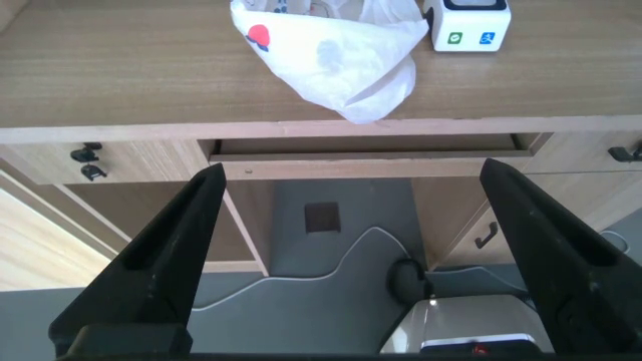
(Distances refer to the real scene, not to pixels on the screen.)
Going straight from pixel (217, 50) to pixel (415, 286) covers 84 cm.
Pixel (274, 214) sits 113 cm from the camera.
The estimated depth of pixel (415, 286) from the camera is 100 cm.
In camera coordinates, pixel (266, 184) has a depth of 101 cm.
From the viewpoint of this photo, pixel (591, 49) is 49 cm away.
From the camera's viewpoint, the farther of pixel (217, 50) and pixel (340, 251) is pixel (340, 251).
